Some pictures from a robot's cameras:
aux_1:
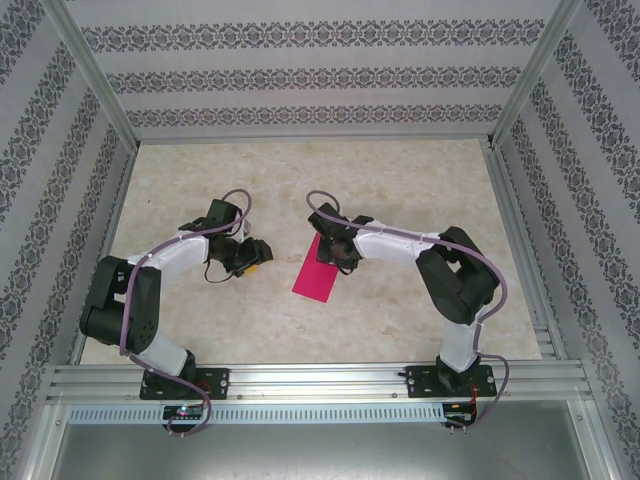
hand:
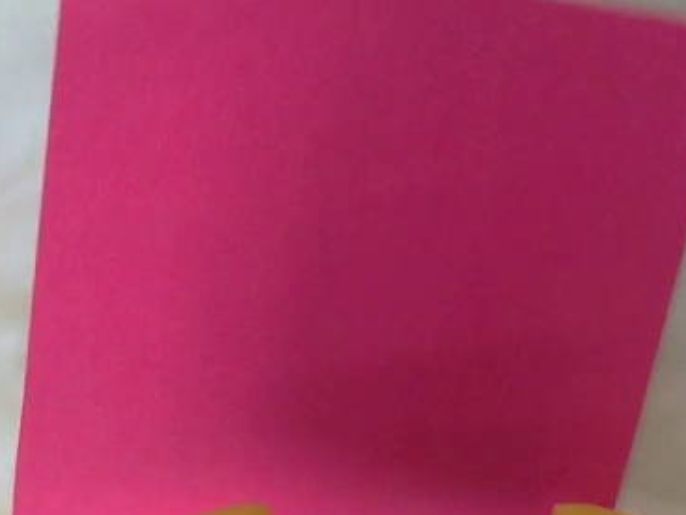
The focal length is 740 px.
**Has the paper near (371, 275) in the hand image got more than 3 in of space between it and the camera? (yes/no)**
yes

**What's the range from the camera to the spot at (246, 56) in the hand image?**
4.1 in

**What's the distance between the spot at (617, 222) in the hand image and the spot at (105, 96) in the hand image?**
3.0 in

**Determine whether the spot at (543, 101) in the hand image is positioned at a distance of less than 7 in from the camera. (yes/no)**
yes

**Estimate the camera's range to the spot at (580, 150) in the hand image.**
3.7 in

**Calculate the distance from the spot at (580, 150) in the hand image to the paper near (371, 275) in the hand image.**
1.3 in

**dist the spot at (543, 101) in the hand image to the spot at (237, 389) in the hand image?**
2.4 in

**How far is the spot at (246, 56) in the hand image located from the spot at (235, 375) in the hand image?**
1.9 in

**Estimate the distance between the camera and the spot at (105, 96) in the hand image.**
4.4 in

